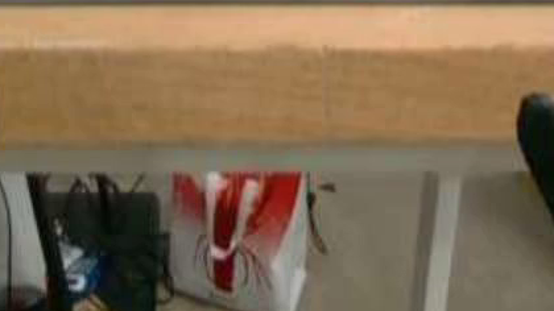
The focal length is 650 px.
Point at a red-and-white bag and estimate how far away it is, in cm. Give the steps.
Position in the image: (242, 223)
Endpoints: (170, 249), (306, 249)
Size in pixels = 306 - 170 = 136 px
True size ≈ 30.3 cm
Depth = focal length * true size / size in pixels = 650 * 30.3 / 136 = 144.8 cm
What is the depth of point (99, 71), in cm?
16.2
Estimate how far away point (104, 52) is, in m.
0.16
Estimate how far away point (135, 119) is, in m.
0.17
